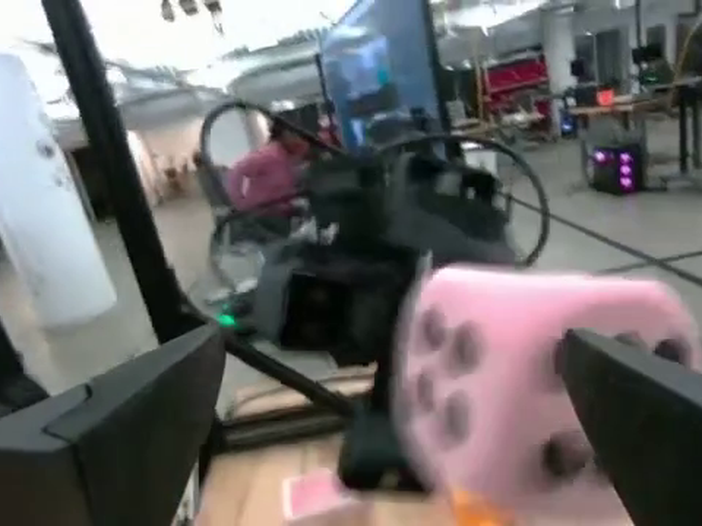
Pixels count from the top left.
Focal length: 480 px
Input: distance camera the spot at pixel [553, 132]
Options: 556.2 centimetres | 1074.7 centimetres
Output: 556.2 centimetres
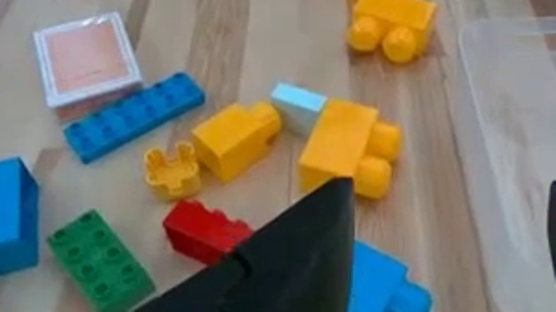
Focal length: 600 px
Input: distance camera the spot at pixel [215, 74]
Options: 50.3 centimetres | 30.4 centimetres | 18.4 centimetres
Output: 50.3 centimetres
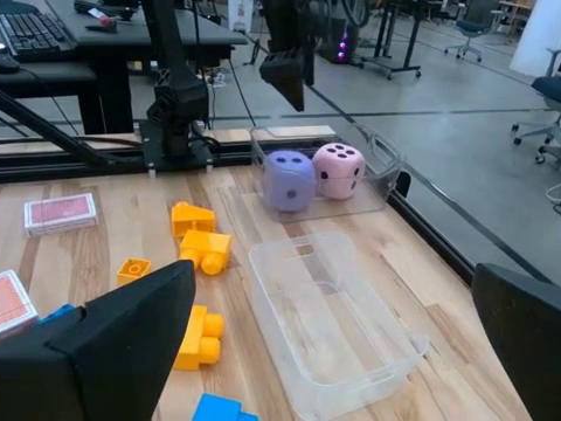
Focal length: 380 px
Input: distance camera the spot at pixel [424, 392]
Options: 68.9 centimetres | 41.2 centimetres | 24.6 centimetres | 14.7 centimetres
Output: 41.2 centimetres
